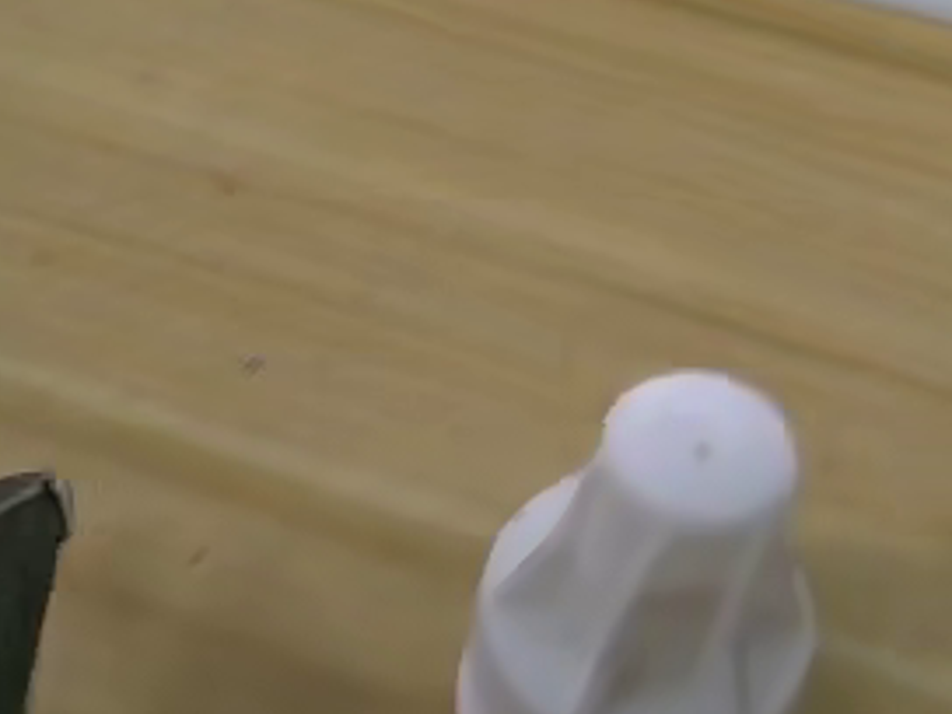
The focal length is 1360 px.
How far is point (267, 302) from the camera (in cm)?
14.1
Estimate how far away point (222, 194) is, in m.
0.152
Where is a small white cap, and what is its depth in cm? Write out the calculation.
Location: (649, 617)
Edges: (492, 554), (807, 672)
Apparent size = √((807 − 492)² + (672 − 554)²) = 336 px
Actual size ≈ 2.4 cm
Depth = focal length × actual size ÷ apparent size = 1360 × 2.4 ÷ 336 = 9.7 cm
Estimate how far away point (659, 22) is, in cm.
18.5
